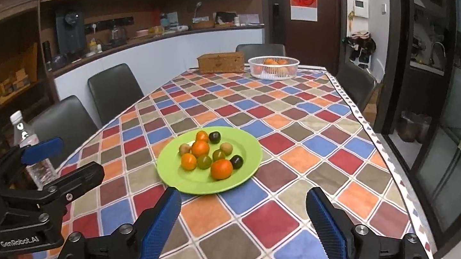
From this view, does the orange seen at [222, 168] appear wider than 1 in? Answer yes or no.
yes
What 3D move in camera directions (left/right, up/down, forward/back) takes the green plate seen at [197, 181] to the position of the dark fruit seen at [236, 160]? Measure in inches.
right by 2.8 in, up by 1.5 in, forward by 0.9 in
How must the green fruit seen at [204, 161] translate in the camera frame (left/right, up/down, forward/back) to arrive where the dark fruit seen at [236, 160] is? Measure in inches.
right by 2.5 in, up by 0.2 in, back by 0.1 in
